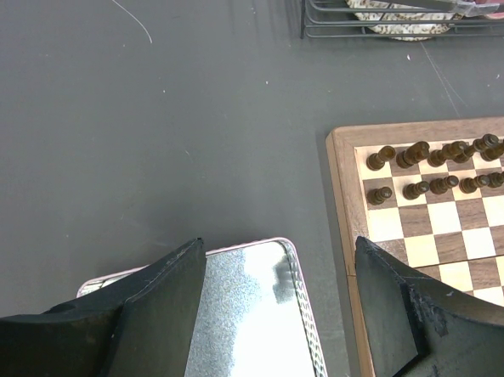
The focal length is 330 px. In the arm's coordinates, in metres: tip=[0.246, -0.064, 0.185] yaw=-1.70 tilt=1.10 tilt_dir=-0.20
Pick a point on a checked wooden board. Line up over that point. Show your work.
Checked wooden board: pixel (477, 241)
Spot straight below the gripper: (255, 264)
Gap right in the picture: about 0.215 m
Gap up in the picture: about 0.022 m
Picture right, in the arm's axes = (cos(yaw), sin(yaw)) = (cos(-1.70), sin(-1.70)) = (-0.129, -0.992)
Picture up, in the arm's axes = (-sin(yaw), cos(yaw)) = (0.992, -0.129)
Move = gap right * picture right + gap up * picture up = 0.215 * (-0.129, -0.992) + 0.022 * (0.992, -0.129) = (-0.006, -0.216) m
Target = tip + move = (0.246, -0.064) + (-0.006, -0.216) = (0.240, -0.280) m
Distance to move = sqrt((-0.006)^2 + (-0.216)^2) = 0.216 m
Lined up already (within 0.02 m)? 0.216 >= 0.02, so no
